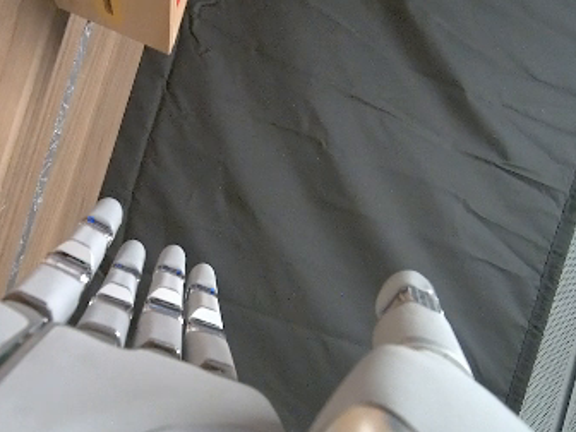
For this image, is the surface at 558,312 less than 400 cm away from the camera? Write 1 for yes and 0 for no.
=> 1
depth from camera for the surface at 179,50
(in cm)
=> 63.2 cm.
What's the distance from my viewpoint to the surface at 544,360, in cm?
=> 149.2 cm.
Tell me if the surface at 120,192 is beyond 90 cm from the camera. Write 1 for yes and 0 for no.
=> 0
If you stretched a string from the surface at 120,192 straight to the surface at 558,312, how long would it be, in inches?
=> 60.1 in.
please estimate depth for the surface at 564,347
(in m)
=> 1.484 m.
